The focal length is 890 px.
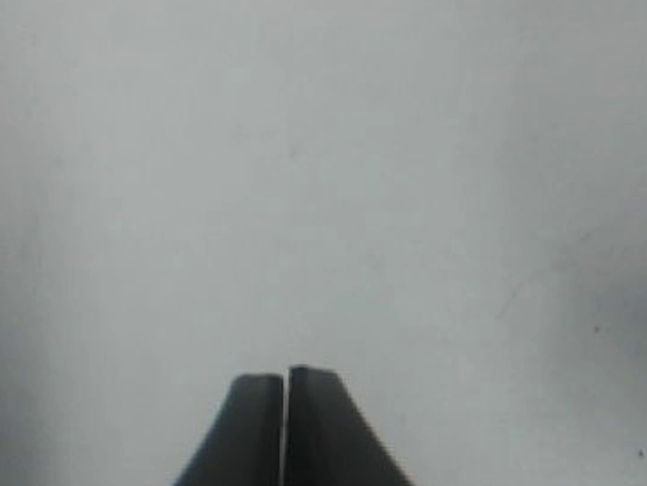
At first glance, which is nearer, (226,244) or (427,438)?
(427,438)

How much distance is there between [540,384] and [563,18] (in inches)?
3.14

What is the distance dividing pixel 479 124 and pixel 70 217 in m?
0.127

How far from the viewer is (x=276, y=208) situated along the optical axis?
230 millimetres

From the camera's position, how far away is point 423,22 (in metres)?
0.212

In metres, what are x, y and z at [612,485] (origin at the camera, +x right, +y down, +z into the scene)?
(0.059, 0.050, 0.191)

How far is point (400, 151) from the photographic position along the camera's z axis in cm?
21.4

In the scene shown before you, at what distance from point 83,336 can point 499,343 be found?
0.406 ft

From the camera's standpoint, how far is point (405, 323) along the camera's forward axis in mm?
213

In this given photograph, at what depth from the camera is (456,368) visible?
0.679ft

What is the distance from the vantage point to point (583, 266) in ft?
0.637

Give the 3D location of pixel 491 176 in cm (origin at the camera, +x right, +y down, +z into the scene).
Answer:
(3.8, -1.5, 20.4)

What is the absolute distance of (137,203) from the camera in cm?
25.2

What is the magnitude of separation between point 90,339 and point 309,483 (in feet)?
0.594

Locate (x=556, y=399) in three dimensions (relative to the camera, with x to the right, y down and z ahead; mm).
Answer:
(50, 33, 197)

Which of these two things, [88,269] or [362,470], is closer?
[362,470]

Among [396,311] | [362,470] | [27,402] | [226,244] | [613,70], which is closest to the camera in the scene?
[362,470]

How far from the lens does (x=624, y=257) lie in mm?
190

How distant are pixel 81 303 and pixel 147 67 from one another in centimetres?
7.2

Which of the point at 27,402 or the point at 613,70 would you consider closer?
the point at 613,70

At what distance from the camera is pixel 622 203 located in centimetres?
19.1

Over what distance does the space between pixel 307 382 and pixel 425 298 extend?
101 millimetres

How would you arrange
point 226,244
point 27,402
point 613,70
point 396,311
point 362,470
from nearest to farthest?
point 362,470
point 613,70
point 396,311
point 226,244
point 27,402
